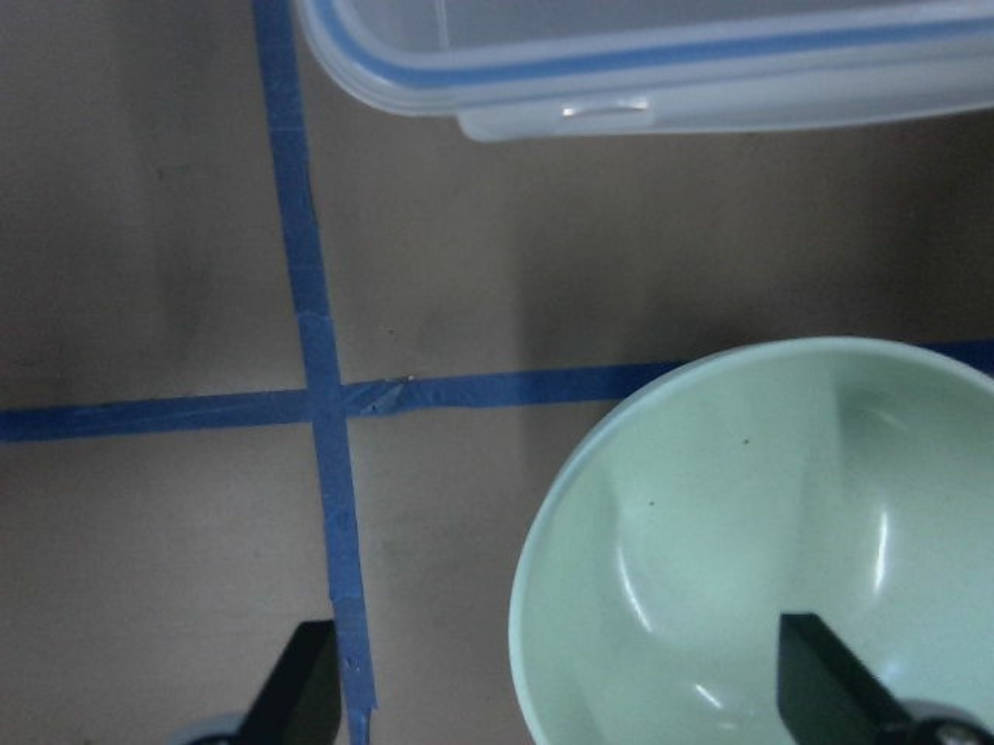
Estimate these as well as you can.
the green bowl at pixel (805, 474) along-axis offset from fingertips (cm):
4.9
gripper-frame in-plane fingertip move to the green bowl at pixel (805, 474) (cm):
right 7.5 and up 2.4
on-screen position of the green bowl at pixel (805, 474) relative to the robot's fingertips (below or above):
above
